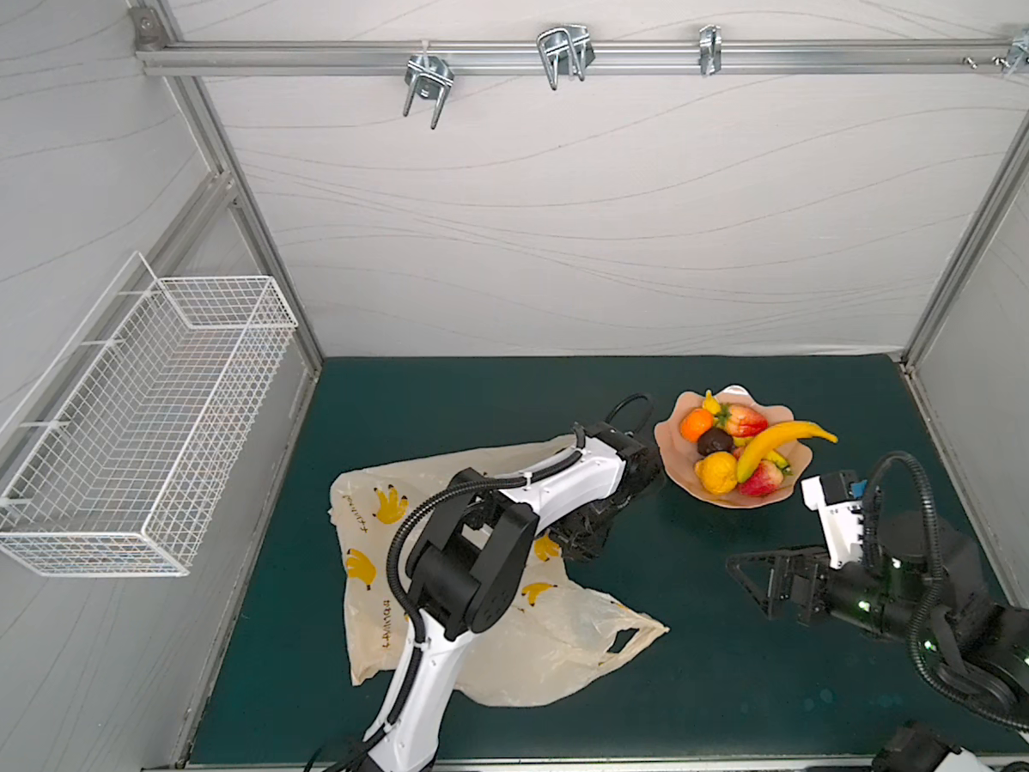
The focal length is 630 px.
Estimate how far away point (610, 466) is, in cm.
70.6
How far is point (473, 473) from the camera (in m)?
0.600
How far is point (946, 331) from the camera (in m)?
1.205
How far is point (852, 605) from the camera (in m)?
0.580
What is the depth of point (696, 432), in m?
1.062
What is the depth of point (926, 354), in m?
1.252
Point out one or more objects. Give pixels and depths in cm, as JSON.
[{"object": "dark brown toy fruit", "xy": [716, 440], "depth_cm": 105.5}, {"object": "red strawberry toy", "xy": [742, 421], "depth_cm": 104.2}]
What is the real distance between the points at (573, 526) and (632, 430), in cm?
15.5
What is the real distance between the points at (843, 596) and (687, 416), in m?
0.502
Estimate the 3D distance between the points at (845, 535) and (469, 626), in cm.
36.8
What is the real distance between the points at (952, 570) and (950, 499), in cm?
66.5
